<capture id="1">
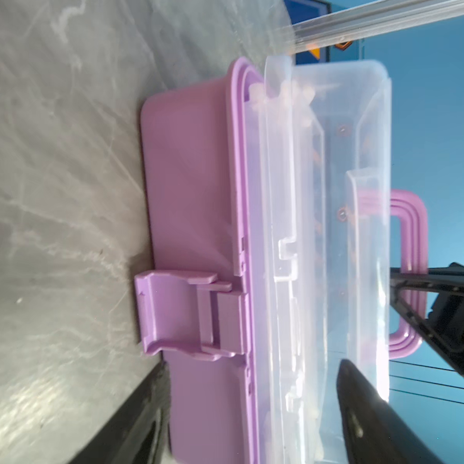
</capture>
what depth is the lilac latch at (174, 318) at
15 cm
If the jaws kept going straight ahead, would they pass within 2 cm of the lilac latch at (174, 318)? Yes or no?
no
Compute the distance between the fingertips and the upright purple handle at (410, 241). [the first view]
16 cm
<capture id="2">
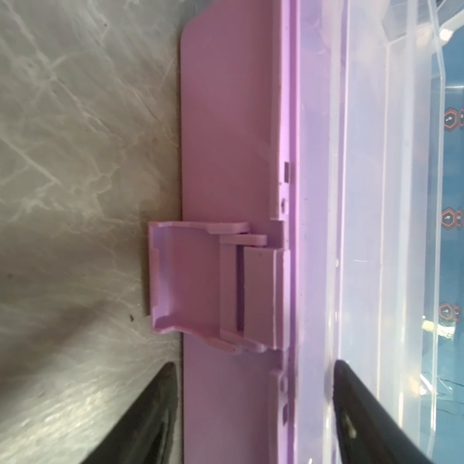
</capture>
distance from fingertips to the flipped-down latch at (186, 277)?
5 cm
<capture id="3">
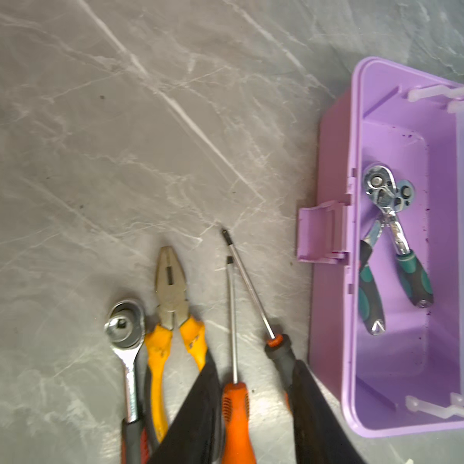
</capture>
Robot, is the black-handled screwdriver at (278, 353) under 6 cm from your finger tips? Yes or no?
no
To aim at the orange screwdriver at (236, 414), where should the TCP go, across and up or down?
left by 1 cm, down by 13 cm
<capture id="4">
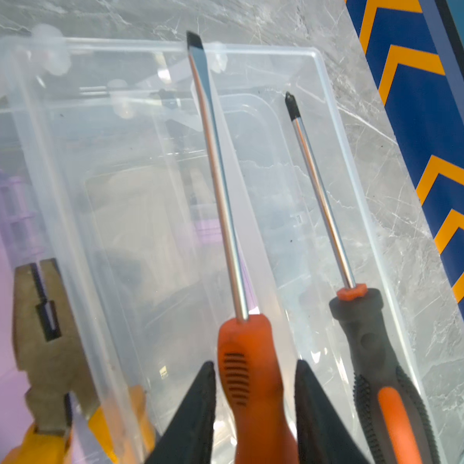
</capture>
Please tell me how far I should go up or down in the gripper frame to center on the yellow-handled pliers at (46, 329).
up by 1 cm
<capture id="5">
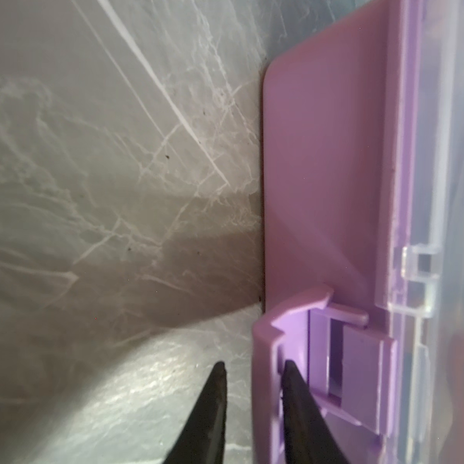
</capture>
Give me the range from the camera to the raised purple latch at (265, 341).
8 cm
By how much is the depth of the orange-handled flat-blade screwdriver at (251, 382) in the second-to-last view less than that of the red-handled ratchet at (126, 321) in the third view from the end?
11 cm
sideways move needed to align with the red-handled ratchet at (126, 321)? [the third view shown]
left by 10 cm
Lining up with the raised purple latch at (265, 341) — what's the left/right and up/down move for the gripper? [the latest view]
right by 0 cm, up by 2 cm
